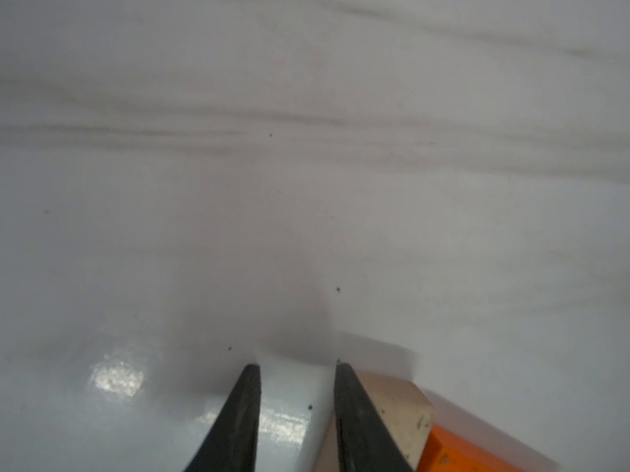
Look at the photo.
need to line up on the orange block at (x=453, y=462), how much each way
Measure in centimetres. 5.5 centimetres right, 3.2 centimetres down
distance from camera to the orange block at (x=453, y=462) (centimetres)? 10.3 centimetres
